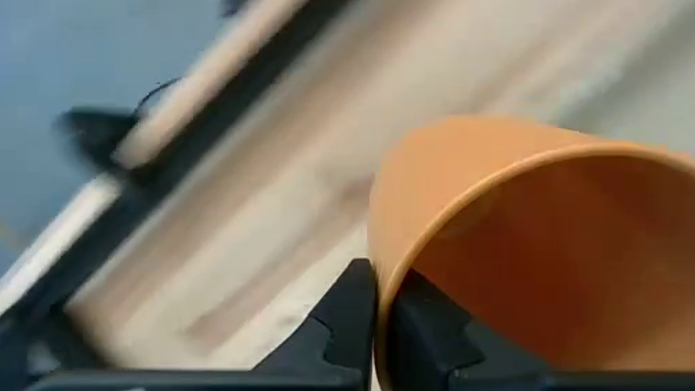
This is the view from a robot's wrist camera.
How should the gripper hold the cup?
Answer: Grip its wall gently but firmly, so it neither slips nor bends.
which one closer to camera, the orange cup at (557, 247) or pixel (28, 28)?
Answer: orange cup at (557, 247)
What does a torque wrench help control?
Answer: How tightly a fastener is turned
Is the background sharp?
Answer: No, the background is quite blurred.
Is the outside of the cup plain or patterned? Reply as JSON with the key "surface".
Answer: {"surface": "plain"}
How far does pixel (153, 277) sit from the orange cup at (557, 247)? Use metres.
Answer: 0.253
